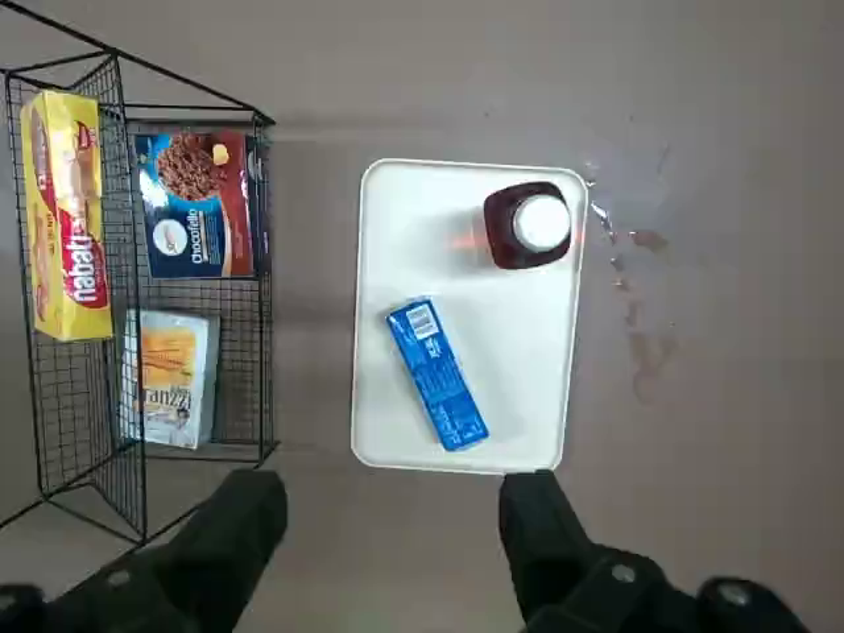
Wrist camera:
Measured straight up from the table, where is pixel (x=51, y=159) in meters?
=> 0.217 m
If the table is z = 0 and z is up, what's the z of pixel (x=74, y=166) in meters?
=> 0.212 m
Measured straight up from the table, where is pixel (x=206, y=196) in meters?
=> 0.060 m
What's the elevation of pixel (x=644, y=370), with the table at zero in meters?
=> 0.000 m
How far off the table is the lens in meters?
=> 0.619 m
